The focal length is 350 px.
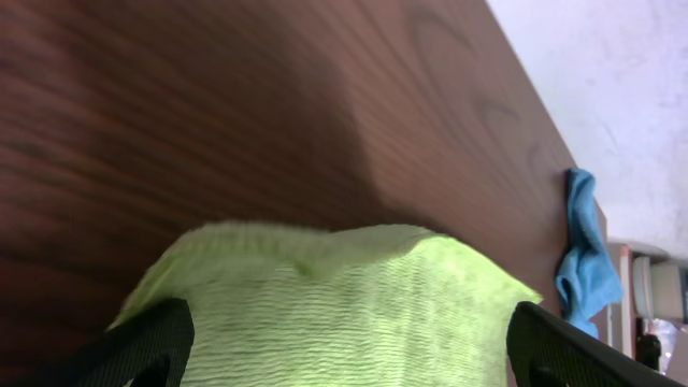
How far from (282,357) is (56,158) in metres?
0.097

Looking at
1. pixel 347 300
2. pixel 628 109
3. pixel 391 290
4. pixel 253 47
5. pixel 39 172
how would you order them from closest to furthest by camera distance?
pixel 39 172
pixel 253 47
pixel 347 300
pixel 391 290
pixel 628 109

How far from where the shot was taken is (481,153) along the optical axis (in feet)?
0.939

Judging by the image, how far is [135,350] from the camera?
0.236 ft

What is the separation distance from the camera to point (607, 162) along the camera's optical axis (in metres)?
0.601

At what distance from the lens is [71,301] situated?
9.0 cm

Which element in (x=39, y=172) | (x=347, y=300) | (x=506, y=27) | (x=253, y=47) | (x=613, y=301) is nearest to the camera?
(x=39, y=172)

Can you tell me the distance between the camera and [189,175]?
0.372 ft

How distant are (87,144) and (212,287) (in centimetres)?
5.6

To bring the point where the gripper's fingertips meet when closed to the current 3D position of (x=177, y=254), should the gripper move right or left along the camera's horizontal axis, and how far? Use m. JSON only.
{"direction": "left", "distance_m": 0.051}

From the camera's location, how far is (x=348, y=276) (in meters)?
0.161

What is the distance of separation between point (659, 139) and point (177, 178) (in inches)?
26.07

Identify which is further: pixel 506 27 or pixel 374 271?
pixel 506 27

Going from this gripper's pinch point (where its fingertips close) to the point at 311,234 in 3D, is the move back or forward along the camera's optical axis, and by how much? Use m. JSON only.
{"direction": "forward", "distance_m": 0.054}

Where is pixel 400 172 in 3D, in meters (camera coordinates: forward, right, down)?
(0.201, 0.031, -0.012)

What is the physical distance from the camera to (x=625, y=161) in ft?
1.940

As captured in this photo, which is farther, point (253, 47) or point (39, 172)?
point (253, 47)

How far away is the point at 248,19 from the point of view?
132 millimetres

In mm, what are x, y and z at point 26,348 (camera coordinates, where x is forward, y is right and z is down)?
(83, -77, 37)

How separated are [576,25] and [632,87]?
0.469ft

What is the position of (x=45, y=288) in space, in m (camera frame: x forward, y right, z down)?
(0.086, -0.075, 0.024)

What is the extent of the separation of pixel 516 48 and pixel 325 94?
32.8 centimetres

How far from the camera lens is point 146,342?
7.5 centimetres

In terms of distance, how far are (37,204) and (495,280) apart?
0.273 m

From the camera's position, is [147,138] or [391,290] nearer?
[147,138]

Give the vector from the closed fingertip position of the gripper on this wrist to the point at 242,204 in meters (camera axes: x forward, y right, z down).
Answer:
(0.032, -0.037, -0.030)

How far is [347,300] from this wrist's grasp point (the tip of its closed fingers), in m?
0.065
